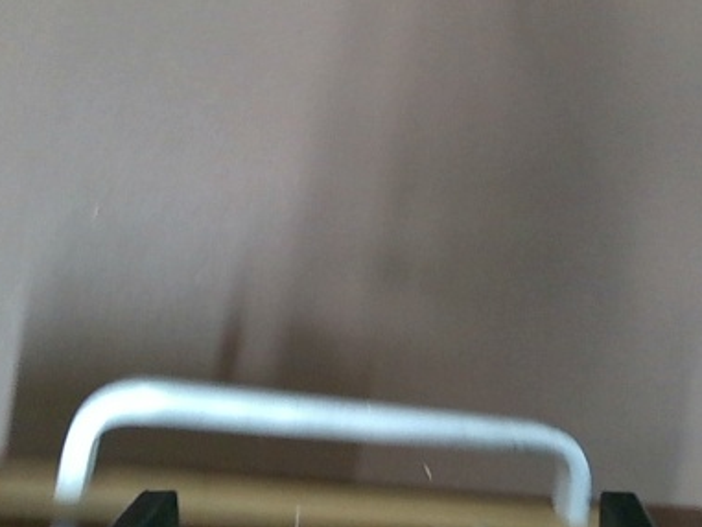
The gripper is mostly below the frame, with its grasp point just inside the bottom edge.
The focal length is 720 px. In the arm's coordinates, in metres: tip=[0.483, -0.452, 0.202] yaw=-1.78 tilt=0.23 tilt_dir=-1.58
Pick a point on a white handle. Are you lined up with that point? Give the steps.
White handle: at (161, 402)
Spot straight below the gripper: (326, 343)
Gap right in the image ~ -0.066 m
Gap up in the image ~ 0.001 m
Image right, in the arm's axes = (cos(yaw), sin(yaw)) = (cos(-1.78), sin(-1.78)) = (-0.208, -0.978)
Image up, in the arm's axes = (-sin(yaw), cos(yaw)) = (0.978, -0.208)
Move = gap right * image right + gap up * image up = -0.066 * (-0.208, -0.978) + 0.001 * (0.978, -0.208) = (0.015, 0.064) m
Target = tip + move = (0.483, -0.452) + (0.015, 0.064) = (0.498, -0.388) m
Length of the move = sqrt(0.015**2 + 0.064**2) = 0.066 m
Lined up (within 0.02 m)? 0.066 >= 0.02, so no
